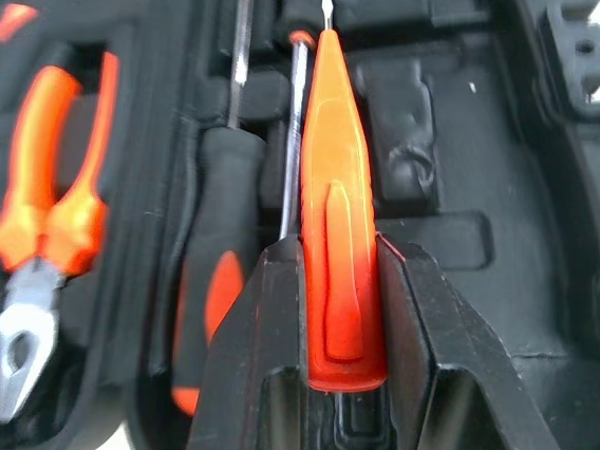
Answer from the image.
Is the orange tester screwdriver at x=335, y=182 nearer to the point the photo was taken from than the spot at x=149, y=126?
Yep

